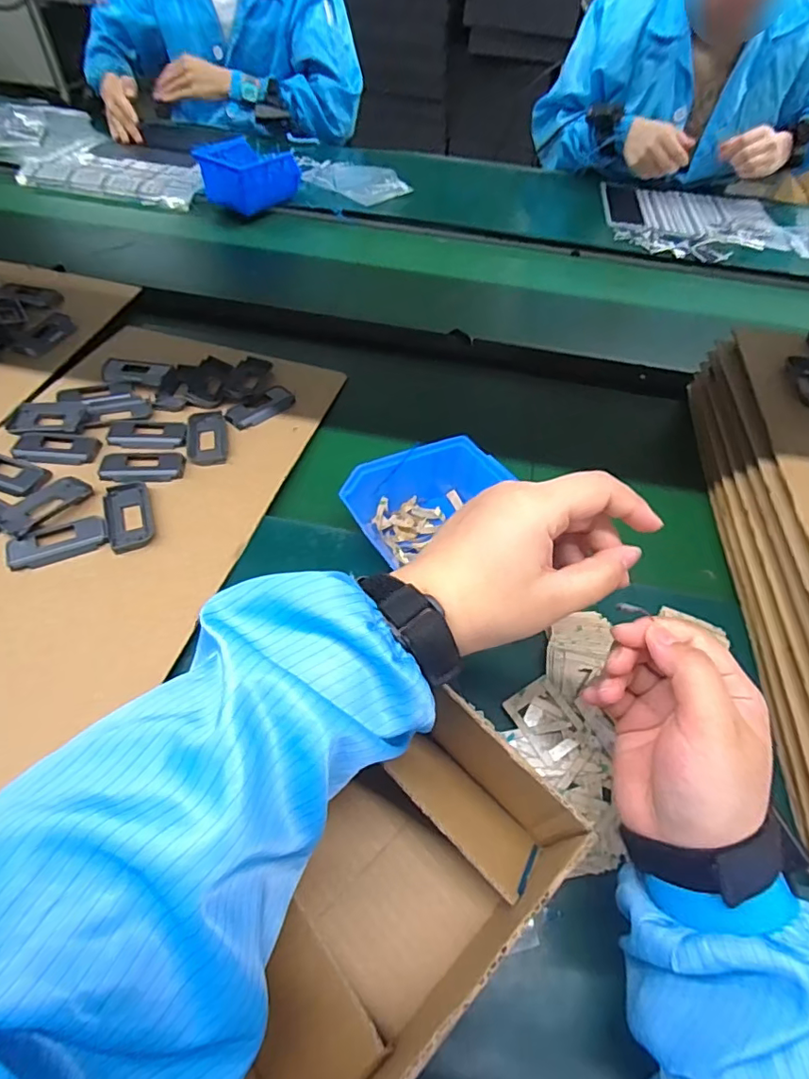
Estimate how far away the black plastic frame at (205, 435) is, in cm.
54.7
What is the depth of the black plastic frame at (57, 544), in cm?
45.3
